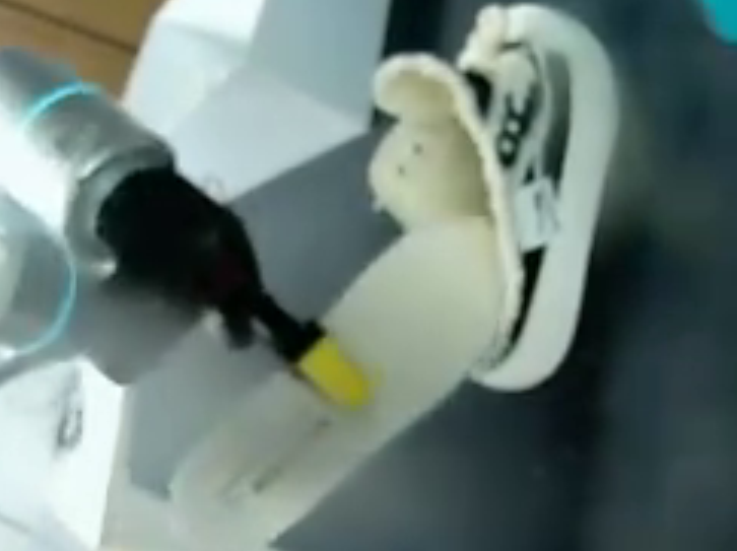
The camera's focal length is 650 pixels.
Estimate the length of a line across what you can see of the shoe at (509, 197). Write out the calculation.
Physical size ~ 13.9 cm
Endpoints: (371, 188), (599, 203)
Size in pixels = sqrt((599 - 371)**2 + (203 - 188)**2) = 228 px
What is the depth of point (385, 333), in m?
0.347
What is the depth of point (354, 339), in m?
0.346
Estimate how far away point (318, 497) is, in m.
0.343
